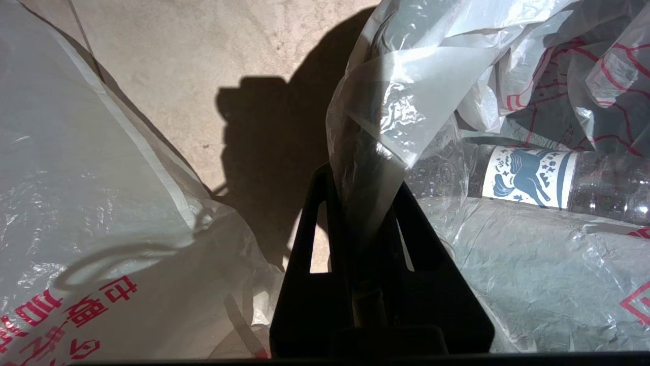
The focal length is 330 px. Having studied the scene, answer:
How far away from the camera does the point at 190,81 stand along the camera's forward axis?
0.34 meters

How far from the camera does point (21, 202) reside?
22.9 centimetres

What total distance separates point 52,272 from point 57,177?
6.8 cm

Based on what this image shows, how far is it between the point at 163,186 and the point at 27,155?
91 mm

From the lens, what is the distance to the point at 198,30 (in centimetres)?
32.8

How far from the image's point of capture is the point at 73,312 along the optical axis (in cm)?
24.4

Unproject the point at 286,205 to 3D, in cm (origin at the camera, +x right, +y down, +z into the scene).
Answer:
(-4.2, 2.3, 37.1)

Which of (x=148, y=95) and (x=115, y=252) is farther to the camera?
(x=148, y=95)

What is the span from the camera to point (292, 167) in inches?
14.29

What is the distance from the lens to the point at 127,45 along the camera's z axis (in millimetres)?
325

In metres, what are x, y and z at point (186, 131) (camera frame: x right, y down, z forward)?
(-0.142, -0.056, 0.345)

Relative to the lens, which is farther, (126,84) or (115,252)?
(126,84)

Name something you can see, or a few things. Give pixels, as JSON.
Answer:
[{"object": "clear bottle", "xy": [527, 175]}]

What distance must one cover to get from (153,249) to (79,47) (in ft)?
0.71

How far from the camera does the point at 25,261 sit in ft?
0.73

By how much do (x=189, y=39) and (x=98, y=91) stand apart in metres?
0.10

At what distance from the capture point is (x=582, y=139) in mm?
251
